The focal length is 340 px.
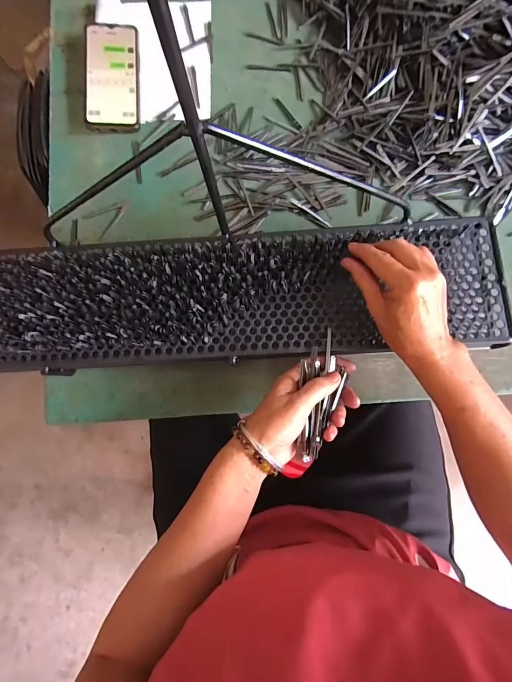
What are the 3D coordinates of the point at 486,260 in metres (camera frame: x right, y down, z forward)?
(0.255, -0.089, 0.376)

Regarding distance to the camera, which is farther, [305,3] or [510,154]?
[305,3]

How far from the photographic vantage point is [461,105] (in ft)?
1.426

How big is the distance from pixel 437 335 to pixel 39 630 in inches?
53.56

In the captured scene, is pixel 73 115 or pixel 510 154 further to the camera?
pixel 73 115

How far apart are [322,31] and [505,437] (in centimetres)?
59.0

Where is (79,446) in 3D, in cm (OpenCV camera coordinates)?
(-53.7, 32.1, 103.6)

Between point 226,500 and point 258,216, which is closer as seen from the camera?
point 226,500

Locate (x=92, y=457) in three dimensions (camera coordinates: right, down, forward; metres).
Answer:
(-0.497, 0.353, 1.030)

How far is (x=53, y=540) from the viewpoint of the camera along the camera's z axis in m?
1.021

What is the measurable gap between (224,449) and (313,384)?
10.3cm

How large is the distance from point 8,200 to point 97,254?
3.693ft

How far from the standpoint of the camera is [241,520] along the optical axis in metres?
0.324

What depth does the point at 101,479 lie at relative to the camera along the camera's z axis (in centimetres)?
102.0

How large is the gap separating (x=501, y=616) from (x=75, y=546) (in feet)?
3.707

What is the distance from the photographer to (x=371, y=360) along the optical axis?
0.433 metres

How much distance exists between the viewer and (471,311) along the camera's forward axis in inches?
14.82

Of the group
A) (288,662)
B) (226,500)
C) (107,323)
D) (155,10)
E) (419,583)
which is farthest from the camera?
(107,323)

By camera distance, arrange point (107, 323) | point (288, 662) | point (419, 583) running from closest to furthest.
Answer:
point (288, 662), point (419, 583), point (107, 323)

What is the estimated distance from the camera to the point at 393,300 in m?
0.304

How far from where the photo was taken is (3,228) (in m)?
1.180

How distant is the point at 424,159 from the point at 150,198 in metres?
0.376

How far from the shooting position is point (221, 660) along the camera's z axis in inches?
8.44
